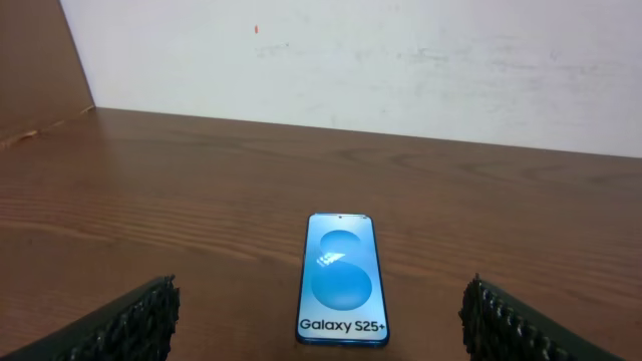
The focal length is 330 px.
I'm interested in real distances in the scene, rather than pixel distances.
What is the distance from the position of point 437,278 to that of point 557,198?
0.256m

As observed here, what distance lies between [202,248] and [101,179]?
211mm

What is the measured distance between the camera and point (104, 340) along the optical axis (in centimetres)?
6.5

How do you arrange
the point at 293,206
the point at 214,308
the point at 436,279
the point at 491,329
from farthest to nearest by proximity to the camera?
the point at 293,206 → the point at 436,279 → the point at 214,308 → the point at 491,329

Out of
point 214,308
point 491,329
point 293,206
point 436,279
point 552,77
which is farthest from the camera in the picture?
point 552,77

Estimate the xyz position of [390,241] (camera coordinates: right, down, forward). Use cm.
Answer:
(7.4, 6.7, 35.9)

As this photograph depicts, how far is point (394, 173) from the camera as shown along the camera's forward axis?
48.0cm

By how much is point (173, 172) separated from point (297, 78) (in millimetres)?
266

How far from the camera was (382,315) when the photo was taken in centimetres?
27.2

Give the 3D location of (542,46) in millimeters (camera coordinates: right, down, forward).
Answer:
(345, -212, 508)

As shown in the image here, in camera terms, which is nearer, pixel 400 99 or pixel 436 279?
pixel 436 279

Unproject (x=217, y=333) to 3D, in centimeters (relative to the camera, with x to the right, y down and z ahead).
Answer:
(-8.5, 12.2, 25.9)

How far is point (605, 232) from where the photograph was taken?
1.271 ft

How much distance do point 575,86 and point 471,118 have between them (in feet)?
0.541

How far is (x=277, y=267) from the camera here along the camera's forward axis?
32.1cm

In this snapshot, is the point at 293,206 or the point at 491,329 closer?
the point at 491,329

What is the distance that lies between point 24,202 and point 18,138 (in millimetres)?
203

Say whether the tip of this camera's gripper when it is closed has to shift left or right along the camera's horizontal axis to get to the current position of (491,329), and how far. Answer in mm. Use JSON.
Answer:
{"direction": "right", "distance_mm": 43}

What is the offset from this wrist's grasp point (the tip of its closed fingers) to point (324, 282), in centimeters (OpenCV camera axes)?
(0.2, 6.0, 20.5)

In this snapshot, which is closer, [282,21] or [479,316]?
[479,316]

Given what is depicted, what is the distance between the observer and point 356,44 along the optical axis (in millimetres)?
537

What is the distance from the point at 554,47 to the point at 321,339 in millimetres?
556

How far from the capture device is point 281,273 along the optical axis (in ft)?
1.032

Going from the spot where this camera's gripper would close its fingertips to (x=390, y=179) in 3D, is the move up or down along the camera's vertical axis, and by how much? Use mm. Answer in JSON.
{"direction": "up", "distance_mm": 35}

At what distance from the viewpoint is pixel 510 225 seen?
0.390 metres

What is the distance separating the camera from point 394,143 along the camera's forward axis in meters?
0.567

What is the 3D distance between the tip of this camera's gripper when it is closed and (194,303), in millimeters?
229
